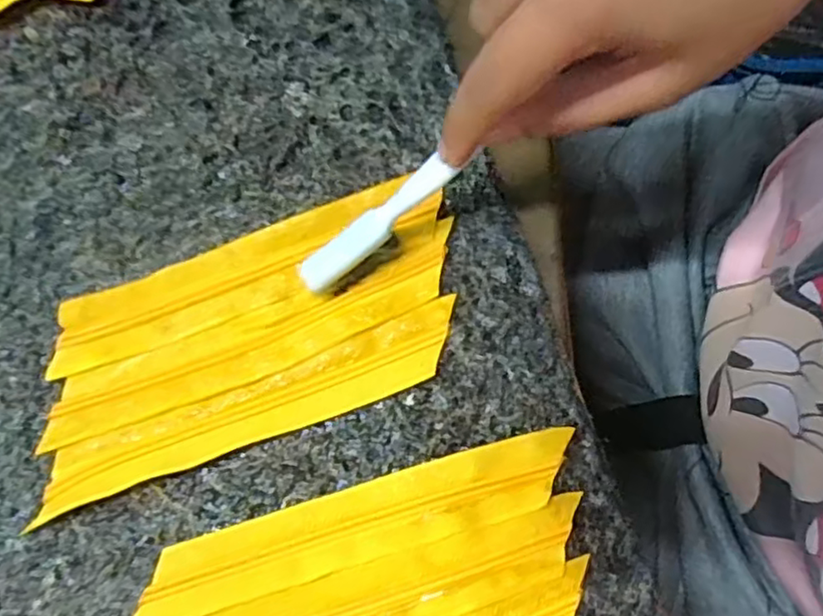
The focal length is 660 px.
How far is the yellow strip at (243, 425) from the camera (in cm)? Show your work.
Edge pixels: (41, 507), (448, 332)
Real size: about 17.5 cm
Size in the image = sqrt((448 - 41)^2 + (507 - 332)^2) = 443 px
Depth = focal length * real size / size in the image = 660 * 17.5 / 443 = 26.1 cm
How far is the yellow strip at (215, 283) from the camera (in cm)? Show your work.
Edge pixels: (57, 315), (398, 188)
Real size: about 15.0 cm
Size in the image = sqrt((398 - 57)^2 + (315 - 188)^2) = 364 px
Depth = focal length * real size / size in the image = 660 * 15.0 / 364 = 27.2 cm
